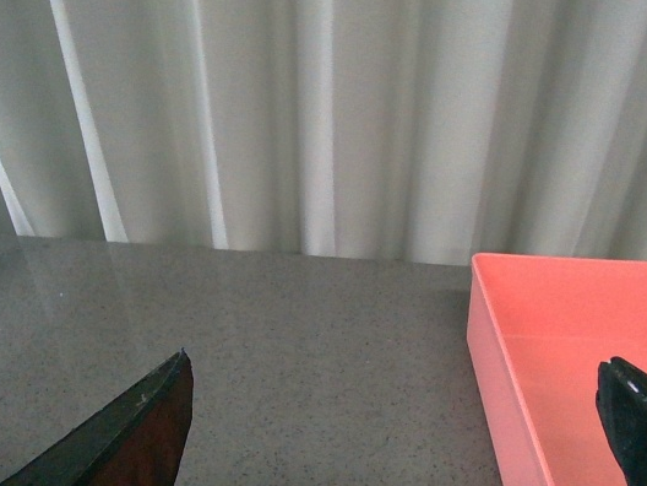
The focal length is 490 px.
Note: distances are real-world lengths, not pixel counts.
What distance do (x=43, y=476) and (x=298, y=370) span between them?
1.459 feet

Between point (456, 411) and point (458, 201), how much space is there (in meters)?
0.30

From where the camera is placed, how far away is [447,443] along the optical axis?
1.365ft

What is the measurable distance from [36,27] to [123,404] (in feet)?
2.28

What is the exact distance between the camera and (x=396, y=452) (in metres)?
0.41

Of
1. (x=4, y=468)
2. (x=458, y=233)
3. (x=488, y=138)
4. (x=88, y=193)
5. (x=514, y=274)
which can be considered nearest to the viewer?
(x=4, y=468)

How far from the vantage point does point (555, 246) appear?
64.0 centimetres

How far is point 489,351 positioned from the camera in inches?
16.67

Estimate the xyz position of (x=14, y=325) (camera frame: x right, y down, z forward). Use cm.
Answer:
(-35.7, 9.6, 57.3)

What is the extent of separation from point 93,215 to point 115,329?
27.3 centimetres

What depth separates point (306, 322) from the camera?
0.57m

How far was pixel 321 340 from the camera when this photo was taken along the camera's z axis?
1.776 feet

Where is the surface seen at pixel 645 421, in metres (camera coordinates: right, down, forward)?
(0.056, 0.031, 0.081)

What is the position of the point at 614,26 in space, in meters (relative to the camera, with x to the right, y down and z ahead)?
(0.311, -0.231, 0.509)

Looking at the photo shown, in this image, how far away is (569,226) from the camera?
618 mm

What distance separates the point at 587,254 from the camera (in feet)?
2.13

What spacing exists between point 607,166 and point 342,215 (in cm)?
33.7

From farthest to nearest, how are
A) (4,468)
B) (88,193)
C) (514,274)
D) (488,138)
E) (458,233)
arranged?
(88,193)
(458,233)
(488,138)
(514,274)
(4,468)

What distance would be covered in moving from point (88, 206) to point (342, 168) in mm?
404

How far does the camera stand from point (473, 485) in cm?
38.0

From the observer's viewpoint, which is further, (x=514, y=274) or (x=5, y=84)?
(x=5, y=84)

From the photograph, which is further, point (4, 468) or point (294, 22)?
point (294, 22)

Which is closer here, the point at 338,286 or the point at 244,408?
the point at 244,408
